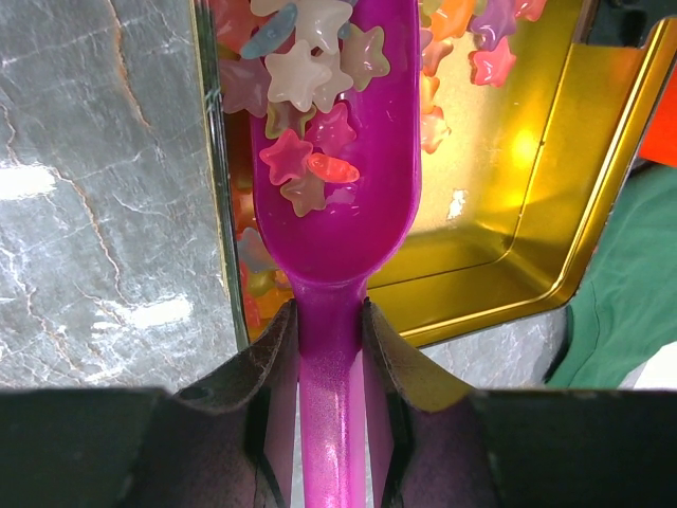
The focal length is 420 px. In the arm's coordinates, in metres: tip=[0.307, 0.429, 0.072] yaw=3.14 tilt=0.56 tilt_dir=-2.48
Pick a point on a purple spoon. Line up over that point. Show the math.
Purple spoon: pixel (328, 251)
Going straight down, the gripper lands at: (277, 244)
Error right in the image ≈ -0.005 m (measured in the arm's xy plane; from this camera angle, the point appears right of the landing spot)
Error up in the image ≈ 0.032 m
Image right, in the arm's axes = (cos(yaw), sin(yaw)) = (cos(3.14), sin(3.14)) = (-1.000, 0.002)
Image up, in the arm's axes = (-sin(yaw), cos(yaw)) = (-0.002, -1.000)
Move = error right * image right + error up * image up = -0.005 * (-1.000, 0.002) + 0.032 * (-0.002, -1.000) = (0.005, -0.032) m
Target = tip + move = (0.307, 0.429) + (0.005, -0.032) = (0.312, 0.397) m
Distance to move = sqrt(0.005^2 + (-0.032)^2) = 0.032 m
Lined up already (within 0.02 m)? 0.032 >= 0.02, so no
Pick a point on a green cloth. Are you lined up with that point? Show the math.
Green cloth: pixel (621, 309)
Going straight down, the gripper lands at: (277, 244)
Error right in the image ≈ 0.294 m
Error up in the image ≈ -0.128 m
Image right, in the arm's axes = (cos(yaw), sin(yaw)) = (cos(3.14), sin(3.14)) = (-1.000, 0.002)
Image up, in the arm's axes = (-sin(yaw), cos(yaw)) = (-0.002, -1.000)
Move = error right * image right + error up * image up = 0.294 * (-1.000, 0.002) + (-0.128) * (-0.002, -1.000) = (-0.294, 0.129) m
Target = tip + move = (0.307, 0.429) + (-0.294, 0.129) = (0.013, 0.558) m
Distance to move = sqrt((-0.294)^2 + 0.129^2) = 0.321 m
Lined up (within 0.02 m)? 0.321 >= 0.02, so no
